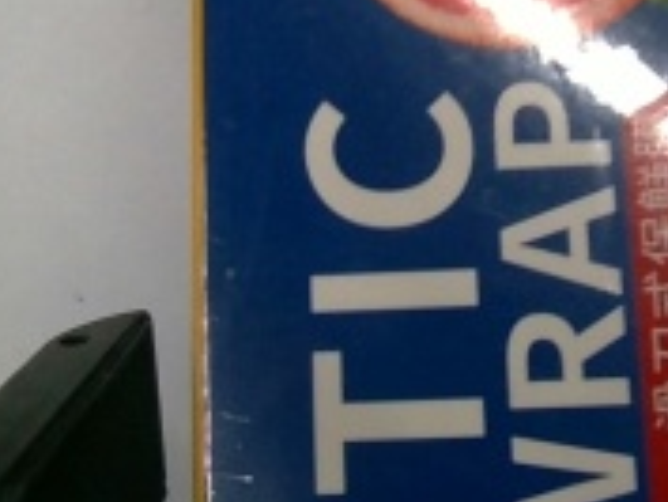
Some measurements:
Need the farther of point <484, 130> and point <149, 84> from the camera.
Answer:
Point <149, 84>.
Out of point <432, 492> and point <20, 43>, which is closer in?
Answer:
Point <432, 492>.
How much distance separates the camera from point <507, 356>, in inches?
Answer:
2.6 inches.
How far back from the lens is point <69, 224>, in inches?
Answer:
5.2 inches.
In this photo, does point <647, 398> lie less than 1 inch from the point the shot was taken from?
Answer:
No.
